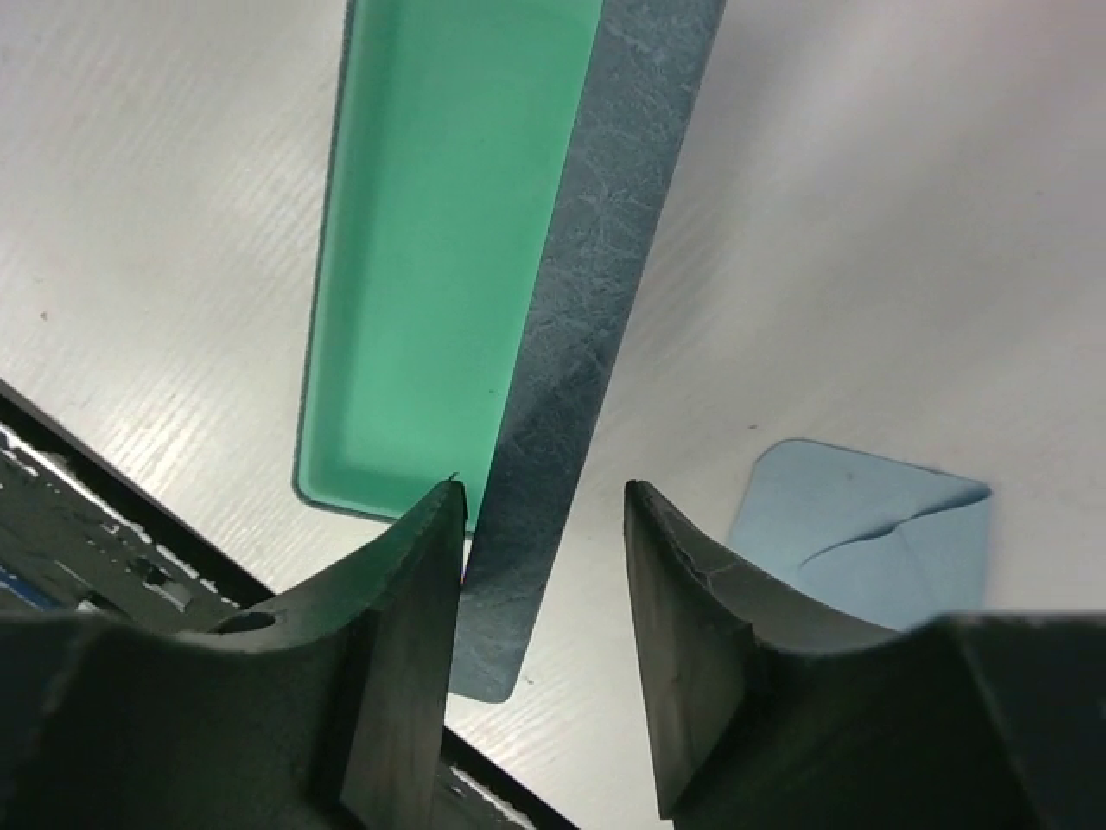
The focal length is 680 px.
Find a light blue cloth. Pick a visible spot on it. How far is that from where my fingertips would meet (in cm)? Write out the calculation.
Where the fingertips would meet: pixel (544, 493), depth ≈ 14.9 cm
Light blue cloth: pixel (877, 536), depth ≈ 21.5 cm
Forward = object depth - fingertip depth = 21.5 - 14.9 = 6.6 cm
Right of the fingertips ≈ 10.6 cm
Down from the fingertips ≈ 2.1 cm
Straight-line distance = √(forward² + right² + down²) = √(6.6² + 10.6² + 2.1²) = 12.7 cm
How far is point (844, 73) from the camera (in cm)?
16.6
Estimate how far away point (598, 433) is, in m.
0.212
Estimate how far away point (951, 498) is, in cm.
20.7
